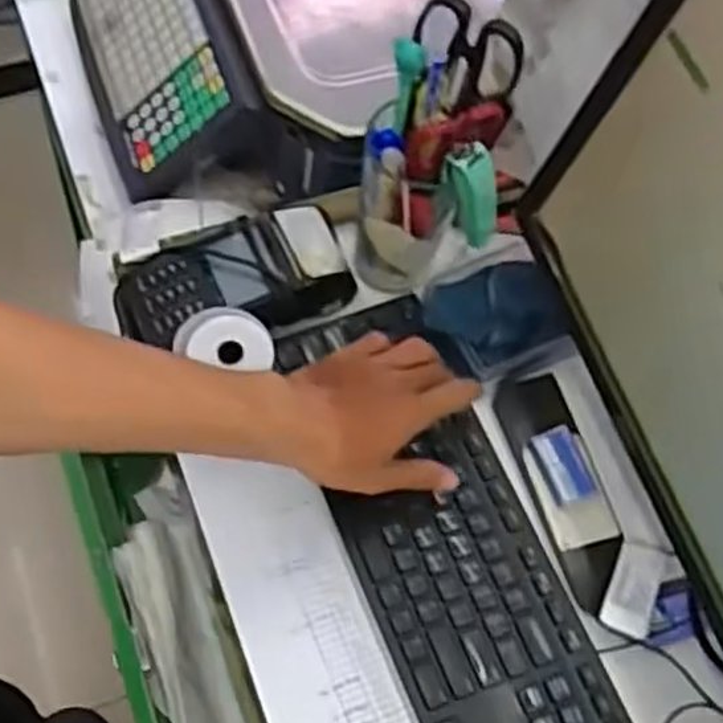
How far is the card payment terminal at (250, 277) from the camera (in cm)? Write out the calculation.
Edge pixels: (118, 323), (342, 248)
Physical span ≈ 17.6 cm
Span in pixels = √((342 − 118)² + (323 − 248)²) = 236 px
Focal length ≈ 910 px
Depth = focal length × physical span / span in pixels = 910 × 17.6 / 236 = 67.9 cm
